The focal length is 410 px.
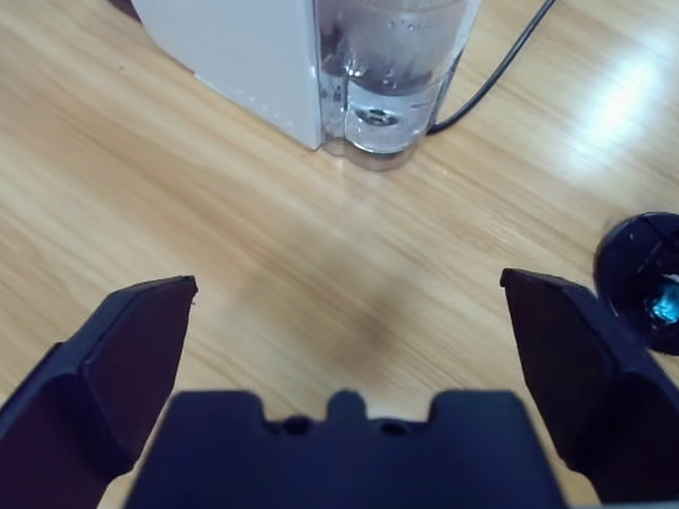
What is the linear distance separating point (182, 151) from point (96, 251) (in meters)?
0.102

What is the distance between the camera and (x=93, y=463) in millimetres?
82

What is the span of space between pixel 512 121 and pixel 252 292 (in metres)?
0.256

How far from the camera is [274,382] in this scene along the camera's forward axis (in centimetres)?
27.8

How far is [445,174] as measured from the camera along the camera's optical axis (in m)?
0.334

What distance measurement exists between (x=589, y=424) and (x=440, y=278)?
0.228 m

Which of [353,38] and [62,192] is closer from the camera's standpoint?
[353,38]

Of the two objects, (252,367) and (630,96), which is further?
(630,96)

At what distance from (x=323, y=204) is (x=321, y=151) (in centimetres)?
4.7

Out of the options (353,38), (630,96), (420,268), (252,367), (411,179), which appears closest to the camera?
(353,38)

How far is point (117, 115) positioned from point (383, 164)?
223 mm

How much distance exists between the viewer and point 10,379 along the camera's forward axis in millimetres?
277

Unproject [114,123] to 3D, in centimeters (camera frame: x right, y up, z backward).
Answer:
(-18.4, 10.6, -34.8)

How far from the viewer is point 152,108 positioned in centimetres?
35.3

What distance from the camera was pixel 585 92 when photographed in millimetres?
361

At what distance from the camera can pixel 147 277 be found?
0.995ft

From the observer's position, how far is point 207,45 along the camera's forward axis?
30.9 centimetres

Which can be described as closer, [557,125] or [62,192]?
[62,192]

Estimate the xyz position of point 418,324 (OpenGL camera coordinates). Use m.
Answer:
(0.058, -0.052, -0.293)

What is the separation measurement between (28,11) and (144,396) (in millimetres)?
454

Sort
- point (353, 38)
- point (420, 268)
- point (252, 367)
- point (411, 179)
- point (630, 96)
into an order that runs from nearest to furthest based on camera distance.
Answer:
point (353, 38), point (252, 367), point (420, 268), point (411, 179), point (630, 96)

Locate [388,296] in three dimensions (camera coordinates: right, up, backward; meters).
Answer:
(0.036, -0.031, -0.300)

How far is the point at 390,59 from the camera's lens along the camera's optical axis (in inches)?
9.08
